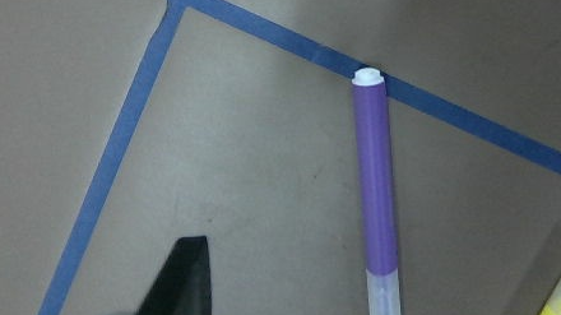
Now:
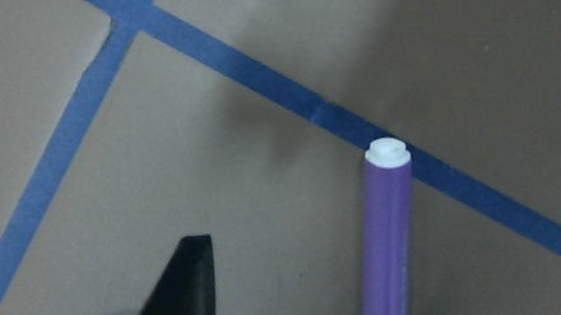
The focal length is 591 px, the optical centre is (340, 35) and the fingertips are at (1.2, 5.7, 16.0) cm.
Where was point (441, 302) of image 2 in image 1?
[418, 188]
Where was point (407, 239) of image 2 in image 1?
[387, 141]
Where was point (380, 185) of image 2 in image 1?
[363, 100]
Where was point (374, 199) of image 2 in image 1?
[360, 112]
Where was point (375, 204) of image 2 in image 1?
[361, 116]
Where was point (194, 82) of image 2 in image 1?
[228, 40]
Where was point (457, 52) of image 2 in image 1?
[410, 3]
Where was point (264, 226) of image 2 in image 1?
[285, 141]
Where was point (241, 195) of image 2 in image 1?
[267, 120]
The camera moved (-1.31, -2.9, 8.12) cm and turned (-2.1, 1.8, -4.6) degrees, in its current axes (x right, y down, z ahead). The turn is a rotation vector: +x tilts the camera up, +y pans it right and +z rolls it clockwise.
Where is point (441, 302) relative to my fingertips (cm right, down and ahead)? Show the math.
Match in image 1: (418, 188)
Lens distortion: small
With the camera's turn undone = (418, 188) rotated by (2.1, -1.8, 4.6) degrees = (387, 170)
Parallax in y = 170 − 302 = -132 px
Pixels from centre = 170 − 35 = 135 px
Depth = (focal length × move down − pixels from centre × move ahead) ÷ parallax = (591 × (-2.9) − 135 × 8.12) ÷ (-132) = (-1713.9 − 1096.2) ÷ (-132) = -2810.1 ÷ (-132) = 21.3 cm
Right of the camera = (x − centre x) × depth ÷ focal length = (441 − 340) × 21.3 ÷ 591 = 3.6 cm
Down from the camera = (y − centre y) × depth ÷ focal length = (302 − 35) × 21.3 ÷ 591 = 9.6 cm
Offset = (right, down, depth) − fingertips = (3.6, 9.6, 21.3) − (1.2, 5.7, 16.0) = (2.4, 3.9, 5.3) cm
Between the fingers? no
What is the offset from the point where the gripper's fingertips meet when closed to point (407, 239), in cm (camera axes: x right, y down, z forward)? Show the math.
Match in image 1: (387, 141)
Lens distortion: small
With the camera's turn undone = (387, 141) rotated by (2.1, -1.8, 4.6) degrees = (360, 121)
Parallax in y = 121 − 239 = -118 px
Pixels from centre = 121 − 35 = 86 px
Depth = (focal length × move down − pixels from centre × move ahead) ÷ parallax = (591 × (-2.9) − 86 × 8.12) ÷ (-118) = (-1713.9 − 698.32) ÷ (-118) = -2412.22 ÷ (-118) = 20.4 cm
Right of the camera = (x − centre x) × depth ÷ focal length = (407 − 340) × 20.4 ÷ 591 = 2.3 cm
Down from the camera = (y − centre y) × depth ÷ focal length = (239 − 35) × 20.4 ÷ 591 = 7.0 cm
Offset = (right, down, depth) − fingertips = (2.3, 7.0, 20.4) − (1.2, 5.7, 16.0) = (1.1, 1.3, 4.4) cm
Between the fingers? no
